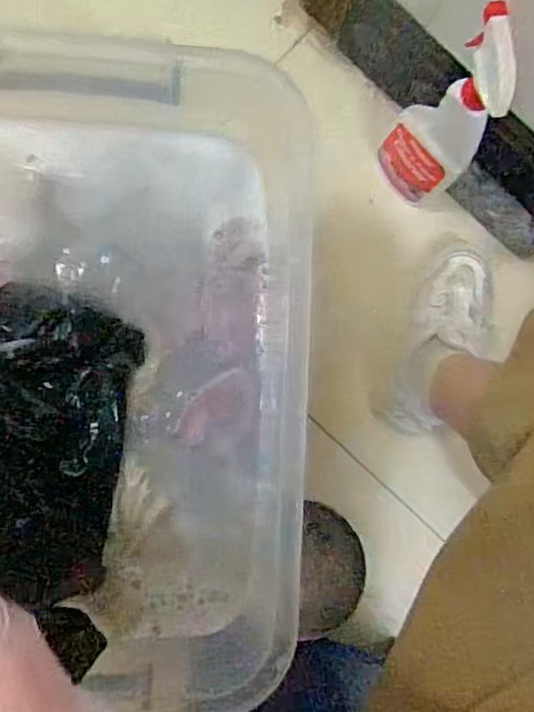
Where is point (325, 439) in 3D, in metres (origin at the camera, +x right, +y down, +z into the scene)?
(0.074, 0.106, 0.770)

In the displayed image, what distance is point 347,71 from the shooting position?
0.77 meters

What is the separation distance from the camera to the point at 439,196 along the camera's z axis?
2.457 ft

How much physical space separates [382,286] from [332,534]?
0.31 m

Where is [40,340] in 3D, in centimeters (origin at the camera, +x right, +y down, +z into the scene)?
(-18.9, -1.3, 50.4)

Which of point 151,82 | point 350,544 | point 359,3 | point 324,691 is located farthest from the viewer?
point 359,3

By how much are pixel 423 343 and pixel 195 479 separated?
1.007ft

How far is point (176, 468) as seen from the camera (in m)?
0.52

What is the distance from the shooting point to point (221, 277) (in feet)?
1.74

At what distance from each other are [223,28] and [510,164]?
0.40 meters

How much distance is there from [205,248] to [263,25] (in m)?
0.42

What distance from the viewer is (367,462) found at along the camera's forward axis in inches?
29.39

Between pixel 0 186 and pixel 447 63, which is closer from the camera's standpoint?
pixel 0 186

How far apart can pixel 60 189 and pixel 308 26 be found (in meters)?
0.43

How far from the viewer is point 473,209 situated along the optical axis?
0.75 metres

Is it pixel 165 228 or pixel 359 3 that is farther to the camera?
pixel 359 3

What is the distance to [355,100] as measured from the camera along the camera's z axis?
0.77 meters

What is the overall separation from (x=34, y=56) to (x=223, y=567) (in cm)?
44.8

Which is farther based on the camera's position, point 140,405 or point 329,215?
point 329,215

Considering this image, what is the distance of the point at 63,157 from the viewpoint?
1.704 ft

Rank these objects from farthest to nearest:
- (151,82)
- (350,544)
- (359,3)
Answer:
(359,3), (350,544), (151,82)

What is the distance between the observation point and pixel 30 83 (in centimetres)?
49.7

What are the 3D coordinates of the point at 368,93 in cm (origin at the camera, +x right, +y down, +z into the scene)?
(12.7, -32.8, 76.6)
